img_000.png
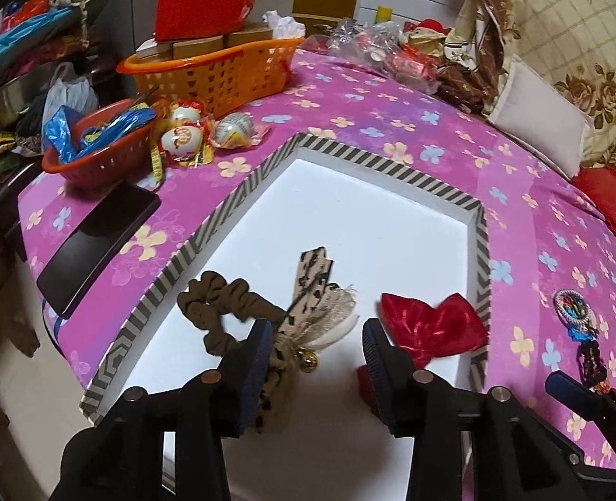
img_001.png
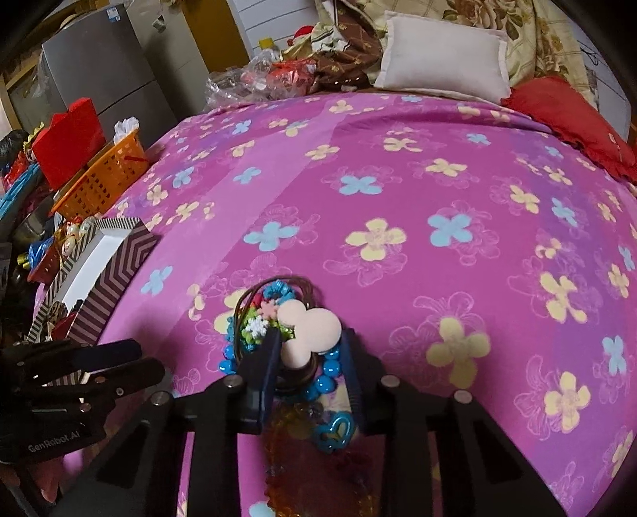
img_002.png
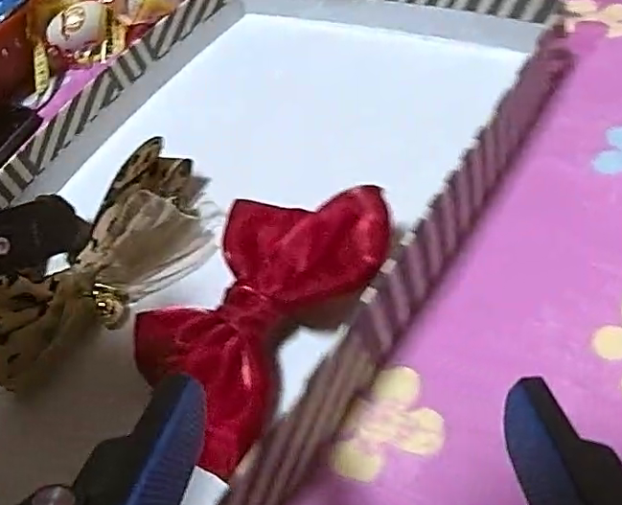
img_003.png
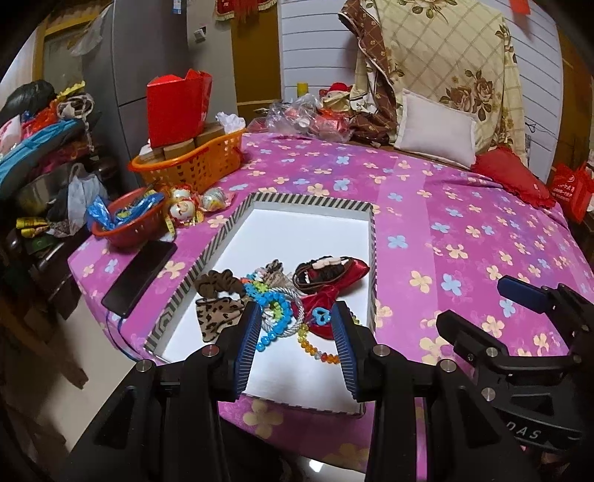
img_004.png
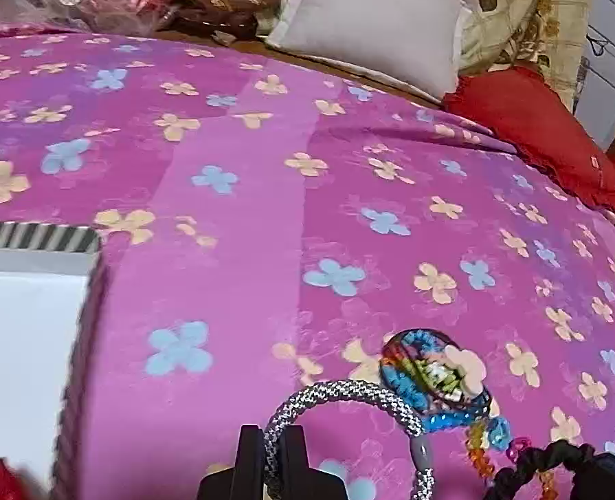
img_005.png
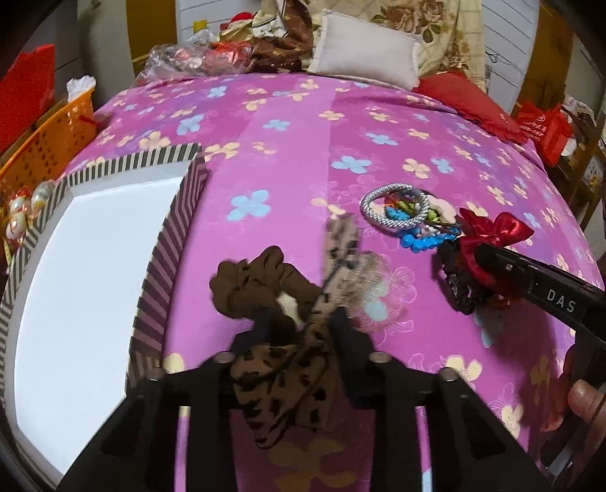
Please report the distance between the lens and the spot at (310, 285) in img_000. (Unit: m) The range from the camera to the spot at (310, 285) in img_000 is 0.175 meters.
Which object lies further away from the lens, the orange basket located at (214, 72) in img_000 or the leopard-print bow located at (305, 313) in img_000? Of the orange basket located at (214, 72) in img_000 and the leopard-print bow located at (305, 313) in img_000, the one farther from the camera is the orange basket.
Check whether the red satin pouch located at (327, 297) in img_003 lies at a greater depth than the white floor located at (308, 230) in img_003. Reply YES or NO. NO
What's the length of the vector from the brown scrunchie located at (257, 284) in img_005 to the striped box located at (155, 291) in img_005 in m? The Euclidean distance from the brown scrunchie located at (257, 284) in img_005 to the striped box located at (155, 291) in img_005 measures 0.063 meters.
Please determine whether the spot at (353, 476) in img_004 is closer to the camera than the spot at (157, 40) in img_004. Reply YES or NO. YES
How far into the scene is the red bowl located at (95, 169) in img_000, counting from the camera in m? Relative to the camera, the red bowl located at (95, 169) in img_000 sits at a depth of 0.220 meters.
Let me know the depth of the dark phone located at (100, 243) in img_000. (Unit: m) Along the camera's viewing axis, the dark phone located at (100, 243) in img_000 is 0.204 meters out.
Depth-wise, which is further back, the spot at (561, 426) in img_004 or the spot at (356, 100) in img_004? As for the spot at (561, 426) in img_004 and the spot at (356, 100) in img_004, the farther away is the spot at (356, 100) in img_004.
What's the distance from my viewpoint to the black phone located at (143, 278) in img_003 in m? Relative to the camera, the black phone located at (143, 278) in img_003 sits at a depth of 0.296 meters.
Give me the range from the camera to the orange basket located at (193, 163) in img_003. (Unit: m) Along the camera's viewing axis, the orange basket located at (193, 163) in img_003 is 0.443 meters out.
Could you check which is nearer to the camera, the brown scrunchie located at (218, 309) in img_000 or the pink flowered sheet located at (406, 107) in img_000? Of the brown scrunchie located at (218, 309) in img_000 and the pink flowered sheet located at (406, 107) in img_000, the shallower in depth is the brown scrunchie.
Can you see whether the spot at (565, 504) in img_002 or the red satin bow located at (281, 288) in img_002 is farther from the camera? As for the spot at (565, 504) in img_002 and the red satin bow located at (281, 288) in img_002, the farther away is the red satin bow located at (281, 288) in img_002.
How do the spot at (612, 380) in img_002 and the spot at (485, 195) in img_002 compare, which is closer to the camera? Comparing the spot at (612, 380) in img_002 and the spot at (485, 195) in img_002, the smaller distance from the camera belongs to the spot at (612, 380) in img_002.
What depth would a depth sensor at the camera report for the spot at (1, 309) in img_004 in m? Looking through the camera, the spot at (1, 309) in img_004 is about 0.194 meters away.
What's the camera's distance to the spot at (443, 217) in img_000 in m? Relative to the camera, the spot at (443, 217) in img_000 sits at a depth of 0.274 meters.
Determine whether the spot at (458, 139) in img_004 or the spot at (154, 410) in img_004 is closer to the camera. Looking at the spot at (458, 139) in img_004 and the spot at (154, 410) in img_004, what sits nearer the lens is the spot at (154, 410) in img_004.
